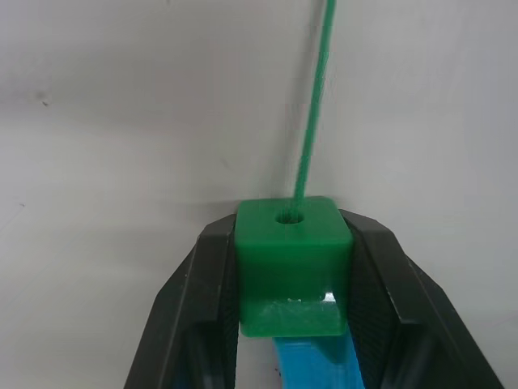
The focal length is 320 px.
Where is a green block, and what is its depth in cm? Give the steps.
Pixel: (292, 265)
Opposite edges: (293, 220), (296, 335)
Size in pixels = √((296 − 293)² + (335 − 220)²) = 115 px
Actual size ≈ 2.9 cm
Depth = focal length × actual size ÷ size in pixels = 320 × 2.9 ÷ 115 = 8.1 cm
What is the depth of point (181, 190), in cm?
9.6
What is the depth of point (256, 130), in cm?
8.9
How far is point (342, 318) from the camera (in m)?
0.080
